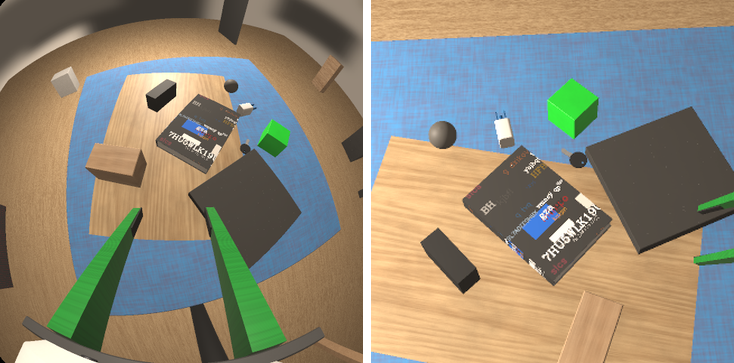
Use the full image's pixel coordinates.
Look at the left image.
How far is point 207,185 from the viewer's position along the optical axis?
291 mm

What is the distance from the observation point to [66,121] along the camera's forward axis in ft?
4.192

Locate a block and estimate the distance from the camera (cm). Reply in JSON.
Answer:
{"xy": [117, 164], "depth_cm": 25.5}

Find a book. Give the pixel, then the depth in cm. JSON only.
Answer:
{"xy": [199, 132], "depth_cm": 32.5}

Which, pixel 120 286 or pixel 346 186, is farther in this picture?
pixel 346 186

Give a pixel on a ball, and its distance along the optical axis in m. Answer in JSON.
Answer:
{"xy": [230, 85], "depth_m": 0.376}

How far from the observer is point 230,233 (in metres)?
0.262

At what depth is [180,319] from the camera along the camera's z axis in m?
0.775

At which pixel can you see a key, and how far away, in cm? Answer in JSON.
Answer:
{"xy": [245, 147], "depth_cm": 34.2}

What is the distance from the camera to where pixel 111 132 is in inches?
13.80

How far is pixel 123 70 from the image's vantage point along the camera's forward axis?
44.6cm

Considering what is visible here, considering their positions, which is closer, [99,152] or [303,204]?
[99,152]

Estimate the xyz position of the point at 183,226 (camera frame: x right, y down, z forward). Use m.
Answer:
(0.003, 0.082, 0.285)

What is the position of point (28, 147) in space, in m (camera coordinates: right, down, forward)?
(-1.723, -0.382, 1.179)

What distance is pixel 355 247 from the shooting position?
886 mm

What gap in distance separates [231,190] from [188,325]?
3.439 ft

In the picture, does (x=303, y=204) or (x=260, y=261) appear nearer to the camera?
(x=260, y=261)

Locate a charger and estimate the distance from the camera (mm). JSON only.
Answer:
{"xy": [245, 109], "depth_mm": 353}

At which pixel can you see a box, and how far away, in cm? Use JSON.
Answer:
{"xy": [249, 205], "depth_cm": 28.0}

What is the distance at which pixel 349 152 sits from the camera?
4.062 ft

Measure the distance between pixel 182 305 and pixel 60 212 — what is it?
1203 millimetres

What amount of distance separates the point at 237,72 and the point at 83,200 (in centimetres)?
62.2

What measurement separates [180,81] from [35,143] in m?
1.777
